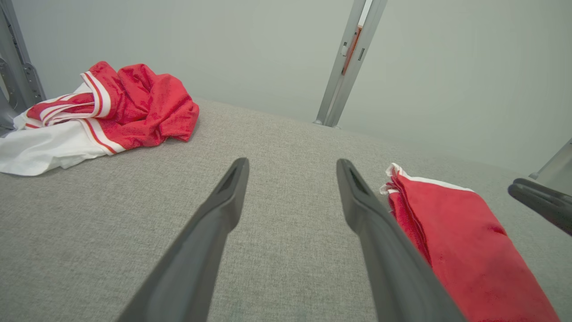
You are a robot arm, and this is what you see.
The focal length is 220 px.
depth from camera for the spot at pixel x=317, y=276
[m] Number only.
0.189
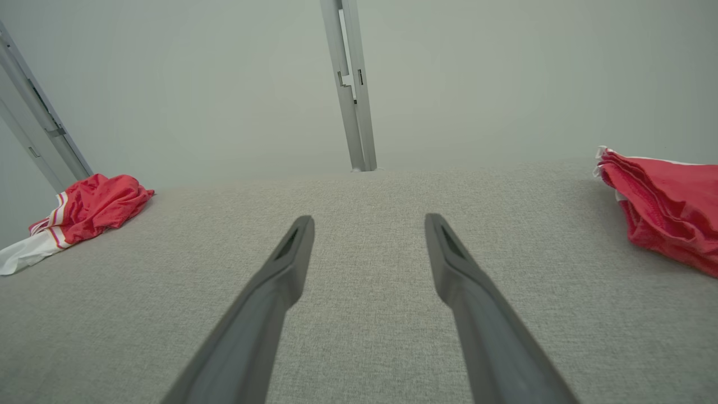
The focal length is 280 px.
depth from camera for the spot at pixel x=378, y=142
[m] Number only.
0.760
